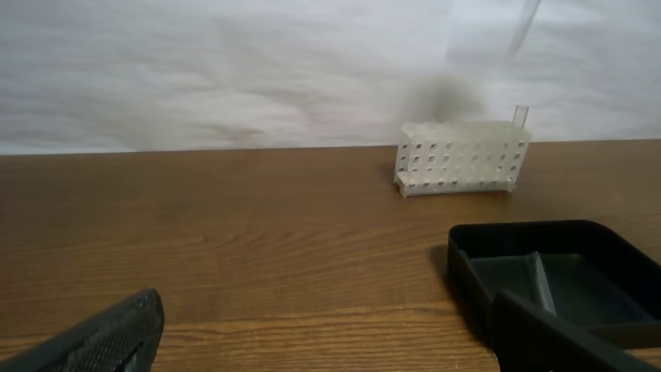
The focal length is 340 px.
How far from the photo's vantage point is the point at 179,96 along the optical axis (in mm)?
577

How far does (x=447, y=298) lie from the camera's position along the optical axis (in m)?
0.328

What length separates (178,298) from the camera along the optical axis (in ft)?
1.057

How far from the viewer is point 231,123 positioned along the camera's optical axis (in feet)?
1.997

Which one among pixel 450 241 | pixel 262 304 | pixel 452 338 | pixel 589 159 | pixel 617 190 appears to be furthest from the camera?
pixel 589 159

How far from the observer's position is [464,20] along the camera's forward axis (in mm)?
559

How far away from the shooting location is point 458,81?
61.1 centimetres

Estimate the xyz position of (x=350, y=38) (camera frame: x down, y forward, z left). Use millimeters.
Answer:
(-246, 554, -46)

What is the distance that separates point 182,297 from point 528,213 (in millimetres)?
450

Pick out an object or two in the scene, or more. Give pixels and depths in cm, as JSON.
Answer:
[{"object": "white wall", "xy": [207, 62], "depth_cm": 55.3}, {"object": "rack", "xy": [461, 160], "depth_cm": 47.8}, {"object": "tray", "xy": [546, 279], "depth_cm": 35.0}]

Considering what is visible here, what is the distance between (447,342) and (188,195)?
0.381 meters

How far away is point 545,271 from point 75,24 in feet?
2.372

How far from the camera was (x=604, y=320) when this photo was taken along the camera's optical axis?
305mm

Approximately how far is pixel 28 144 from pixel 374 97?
627 mm

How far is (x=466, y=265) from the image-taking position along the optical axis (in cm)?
31.3

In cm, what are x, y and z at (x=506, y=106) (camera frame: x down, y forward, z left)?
(-15.6, 64.9, -35.8)

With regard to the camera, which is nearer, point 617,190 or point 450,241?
point 450,241

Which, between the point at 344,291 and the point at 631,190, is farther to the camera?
the point at 631,190
